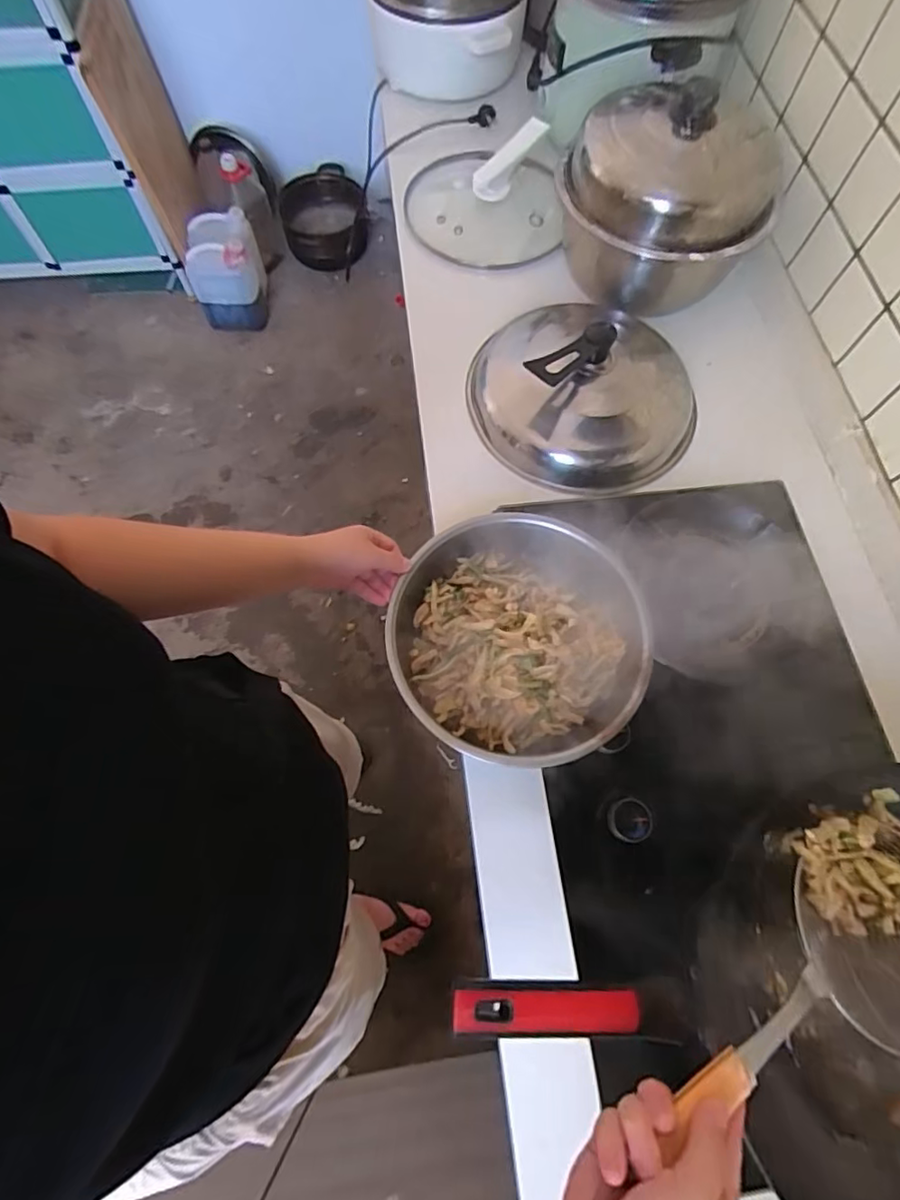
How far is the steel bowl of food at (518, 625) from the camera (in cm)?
62.1
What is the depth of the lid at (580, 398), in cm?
77.4
